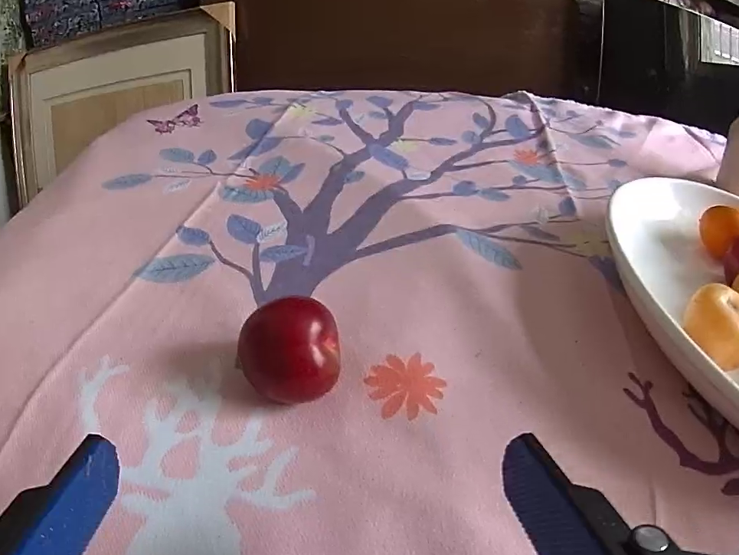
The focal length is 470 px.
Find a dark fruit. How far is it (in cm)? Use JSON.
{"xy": [288, 352], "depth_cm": 16.7}
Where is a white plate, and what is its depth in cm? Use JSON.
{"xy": [662, 262], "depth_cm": 22.5}
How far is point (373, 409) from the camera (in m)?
0.18
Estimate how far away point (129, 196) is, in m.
0.33
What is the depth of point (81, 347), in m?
0.21
